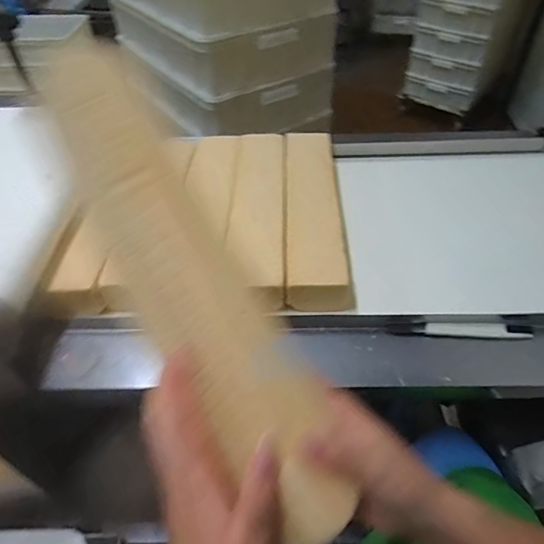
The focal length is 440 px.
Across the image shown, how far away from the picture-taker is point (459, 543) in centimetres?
28.2

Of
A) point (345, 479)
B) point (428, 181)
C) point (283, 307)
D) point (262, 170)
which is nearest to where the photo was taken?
point (345, 479)

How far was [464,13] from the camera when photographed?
212.1 cm

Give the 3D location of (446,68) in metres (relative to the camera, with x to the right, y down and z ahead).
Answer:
(0.951, -1.108, 2.330)

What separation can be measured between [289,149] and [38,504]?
592 millimetres

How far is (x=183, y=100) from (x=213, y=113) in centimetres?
14.5

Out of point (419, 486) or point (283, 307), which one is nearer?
point (419, 486)

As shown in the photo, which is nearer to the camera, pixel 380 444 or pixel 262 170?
pixel 380 444

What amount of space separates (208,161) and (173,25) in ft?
1.722

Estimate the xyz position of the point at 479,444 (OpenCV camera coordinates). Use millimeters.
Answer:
(293, 241, 630)

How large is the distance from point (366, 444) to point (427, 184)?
0.748 meters

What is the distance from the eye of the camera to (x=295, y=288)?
0.540m

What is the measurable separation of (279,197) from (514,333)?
35.7 centimetres

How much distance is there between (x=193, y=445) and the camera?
26.7 centimetres

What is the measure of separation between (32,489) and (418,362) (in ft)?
1.461

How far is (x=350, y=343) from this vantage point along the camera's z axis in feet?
1.754

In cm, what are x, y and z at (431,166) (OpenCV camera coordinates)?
(31.2, -20.7, 84.7)

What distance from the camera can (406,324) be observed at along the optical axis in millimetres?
538

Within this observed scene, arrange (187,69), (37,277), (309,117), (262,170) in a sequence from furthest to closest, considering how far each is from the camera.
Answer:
(309,117) > (187,69) > (262,170) > (37,277)

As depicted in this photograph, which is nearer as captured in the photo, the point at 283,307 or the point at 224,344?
the point at 224,344

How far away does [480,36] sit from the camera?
2.089m

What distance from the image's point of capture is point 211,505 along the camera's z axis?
0.847 ft

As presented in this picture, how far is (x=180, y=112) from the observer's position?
1225 millimetres
